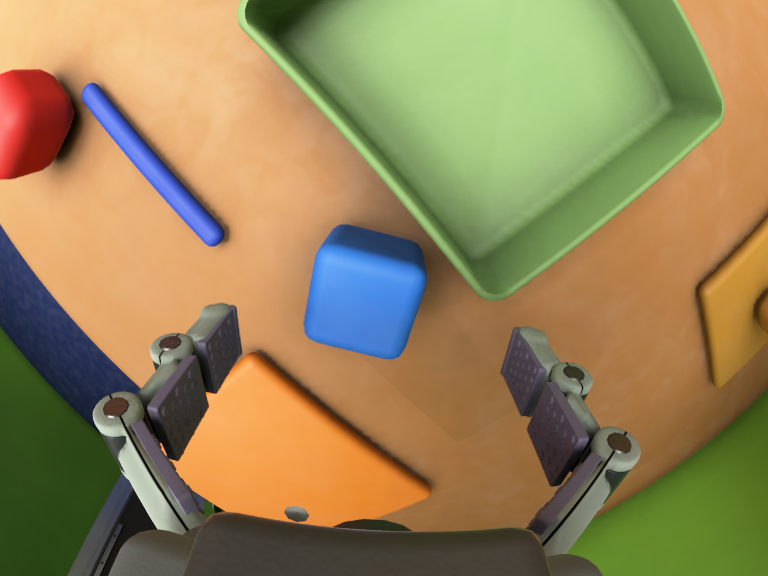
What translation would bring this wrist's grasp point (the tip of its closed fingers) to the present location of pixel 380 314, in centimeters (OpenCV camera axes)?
(0.2, -0.9, 1.9)

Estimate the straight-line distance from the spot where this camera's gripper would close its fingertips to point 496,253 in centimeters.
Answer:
8.7

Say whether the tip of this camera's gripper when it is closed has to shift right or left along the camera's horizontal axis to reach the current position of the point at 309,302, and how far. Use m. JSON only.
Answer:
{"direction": "left", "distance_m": 0.029}

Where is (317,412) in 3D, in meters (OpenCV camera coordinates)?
(-0.045, 0.085, 0.237)

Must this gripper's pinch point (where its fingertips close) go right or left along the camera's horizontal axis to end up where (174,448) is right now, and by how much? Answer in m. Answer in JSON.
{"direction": "left", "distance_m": 0.056}

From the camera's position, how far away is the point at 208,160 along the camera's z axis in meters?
0.18

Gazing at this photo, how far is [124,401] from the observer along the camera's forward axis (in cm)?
7.5

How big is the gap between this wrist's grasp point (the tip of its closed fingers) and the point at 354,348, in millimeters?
30

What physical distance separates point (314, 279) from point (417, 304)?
46 millimetres

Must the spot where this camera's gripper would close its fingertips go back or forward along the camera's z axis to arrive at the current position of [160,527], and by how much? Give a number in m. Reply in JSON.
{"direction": "back", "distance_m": 0.083}

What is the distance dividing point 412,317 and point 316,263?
48 mm

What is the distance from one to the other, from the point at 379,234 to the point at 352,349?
5.9 cm

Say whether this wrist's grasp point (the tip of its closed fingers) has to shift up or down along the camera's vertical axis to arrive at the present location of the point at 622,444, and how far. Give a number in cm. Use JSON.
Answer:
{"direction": "down", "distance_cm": 2.1}

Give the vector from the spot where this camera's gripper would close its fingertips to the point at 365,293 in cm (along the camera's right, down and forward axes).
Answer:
(-0.4, -1.8, 1.5)

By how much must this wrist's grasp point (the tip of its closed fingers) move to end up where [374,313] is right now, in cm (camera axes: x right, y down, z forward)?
(0.0, -0.9, 1.8)

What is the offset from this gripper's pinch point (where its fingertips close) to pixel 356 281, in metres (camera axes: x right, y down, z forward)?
(-0.007, -0.023, 0.013)

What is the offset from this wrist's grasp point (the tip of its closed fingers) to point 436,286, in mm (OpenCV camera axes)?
(34, -21, 70)

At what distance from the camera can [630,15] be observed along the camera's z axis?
12.5cm

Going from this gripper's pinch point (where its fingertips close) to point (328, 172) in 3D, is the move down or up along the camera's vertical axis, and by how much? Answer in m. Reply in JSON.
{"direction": "up", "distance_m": 0.080}

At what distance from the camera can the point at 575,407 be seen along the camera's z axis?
3.64 inches
